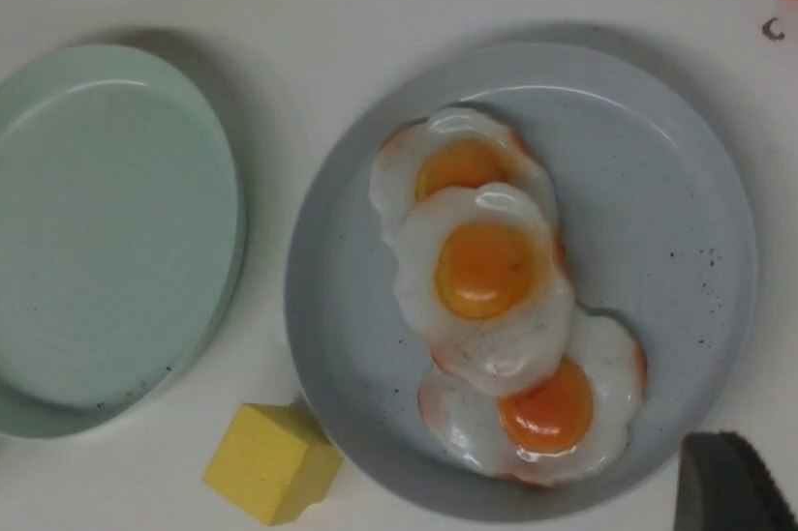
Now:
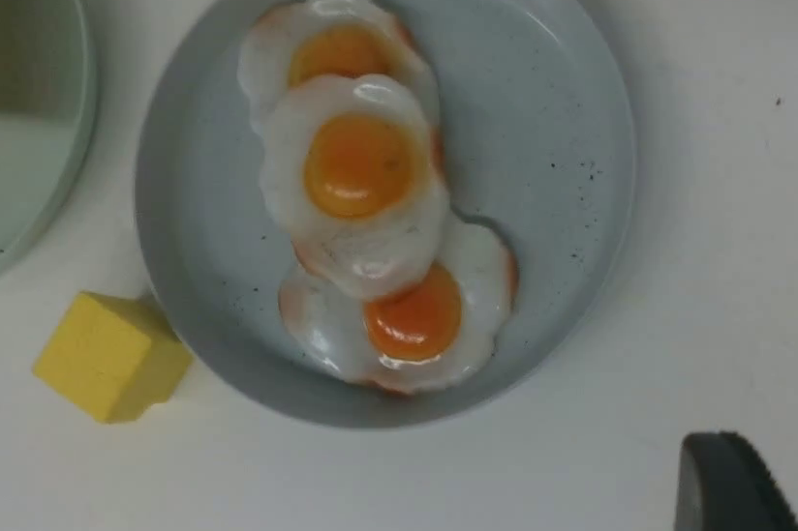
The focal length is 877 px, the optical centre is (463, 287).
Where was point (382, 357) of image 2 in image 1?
[519, 451]
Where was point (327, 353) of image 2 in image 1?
[467, 449]
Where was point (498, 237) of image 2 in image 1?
[624, 328]
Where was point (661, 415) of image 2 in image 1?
out of view
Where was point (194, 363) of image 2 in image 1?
[344, 464]
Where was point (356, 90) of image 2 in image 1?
[478, 199]
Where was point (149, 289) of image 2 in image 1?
[301, 396]
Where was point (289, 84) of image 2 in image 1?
[415, 198]
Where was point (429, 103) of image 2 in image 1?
[547, 206]
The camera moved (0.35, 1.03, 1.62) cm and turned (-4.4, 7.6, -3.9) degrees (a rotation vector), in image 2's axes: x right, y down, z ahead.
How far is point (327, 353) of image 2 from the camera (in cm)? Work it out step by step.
Same point in image 1: (467, 449)
Lens distortion: small
With the camera's turn undone = (467, 449) rotated by (4.4, -7.6, 3.9) degrees = (342, 377)
Disparity in y = 377 - 353 = 24 px
Pixels from centre = 377 - 287 = 90 px
Depth = (focal length · move down - pixels from centre · move ahead) / disparity = (877 · 1.03 - 90 · 1.62) / 24 = (903.31 - 145.8) / 24 = 757.51 / 24 = 31.6 cm
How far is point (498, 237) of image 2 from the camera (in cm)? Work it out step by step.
Same point in image 1: (624, 328)
Lens distortion: small
With the camera's turn undone = (624, 328) rotated by (4.4, -7.6, 3.9) degrees = (505, 267)
Disparity in y = 267 - 237 = 30 px
Pixels from centre = 267 - 287 = -20 px
Depth = (focal length · move down - pixels from centre · move ahead) / disparity = (877 · 1.03 - (-20) · 1.62) / 30 = (903.31 - (-32.4)) / 30 = 935.71 / 30 = 31.2 cm
